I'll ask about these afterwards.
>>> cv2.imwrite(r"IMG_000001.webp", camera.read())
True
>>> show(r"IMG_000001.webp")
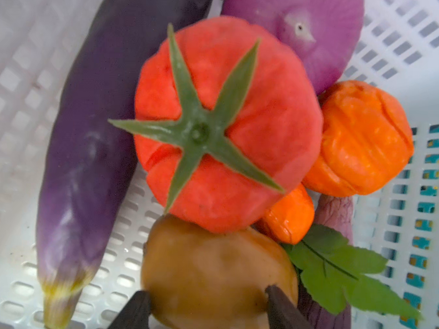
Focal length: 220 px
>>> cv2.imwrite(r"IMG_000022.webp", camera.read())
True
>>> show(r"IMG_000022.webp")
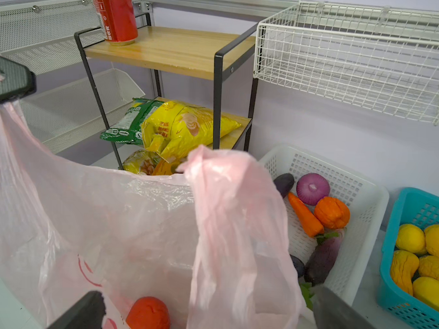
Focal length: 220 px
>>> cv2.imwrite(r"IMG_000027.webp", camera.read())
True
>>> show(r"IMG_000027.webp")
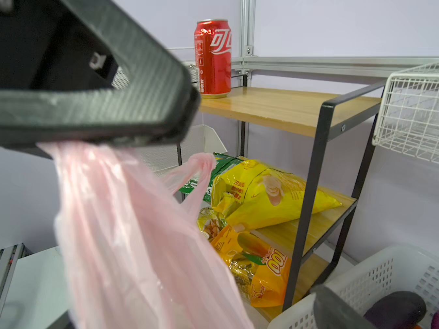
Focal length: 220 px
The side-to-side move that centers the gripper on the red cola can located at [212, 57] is 0.018 m to the right.
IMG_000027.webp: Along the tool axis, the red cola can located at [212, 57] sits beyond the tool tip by 0.354 m.
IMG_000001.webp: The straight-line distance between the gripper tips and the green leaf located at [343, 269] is 0.083 m.
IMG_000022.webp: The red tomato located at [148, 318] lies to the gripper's left.
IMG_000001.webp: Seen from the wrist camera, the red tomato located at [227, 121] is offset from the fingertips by 0.008 m to the right.
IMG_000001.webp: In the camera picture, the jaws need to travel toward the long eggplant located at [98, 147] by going up.
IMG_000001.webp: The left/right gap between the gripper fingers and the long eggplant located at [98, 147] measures 0.046 m to the left.
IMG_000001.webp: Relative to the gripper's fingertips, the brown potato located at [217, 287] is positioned 0.006 m to the right, 0.012 m up and 0.004 m back.
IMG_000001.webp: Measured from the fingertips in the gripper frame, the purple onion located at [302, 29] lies 0.046 m to the right, 0.098 m up and 0.055 m forward.
